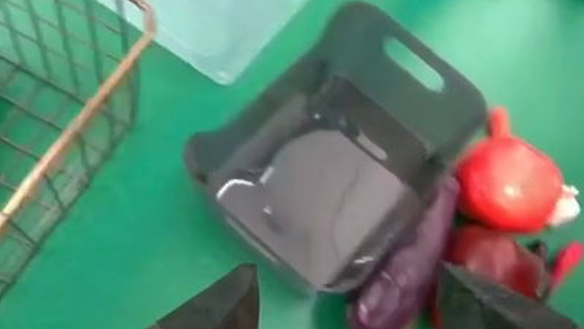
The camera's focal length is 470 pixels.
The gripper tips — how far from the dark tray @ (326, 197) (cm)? 27.1 centimeters
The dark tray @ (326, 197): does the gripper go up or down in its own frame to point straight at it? down
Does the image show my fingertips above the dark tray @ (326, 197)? no
